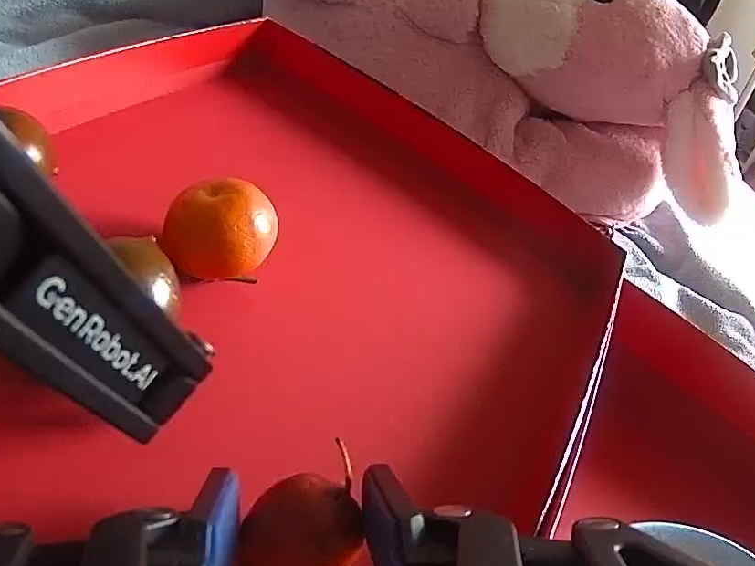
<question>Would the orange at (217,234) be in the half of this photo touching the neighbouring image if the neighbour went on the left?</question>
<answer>Yes.</answer>
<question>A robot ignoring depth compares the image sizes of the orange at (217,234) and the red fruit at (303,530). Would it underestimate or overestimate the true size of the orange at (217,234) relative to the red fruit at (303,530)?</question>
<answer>Underestimate.</answer>
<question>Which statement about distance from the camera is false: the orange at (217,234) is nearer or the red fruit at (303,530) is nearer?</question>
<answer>The orange is nearer.</answer>
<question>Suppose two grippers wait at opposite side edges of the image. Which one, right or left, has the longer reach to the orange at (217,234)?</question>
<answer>Right.</answer>
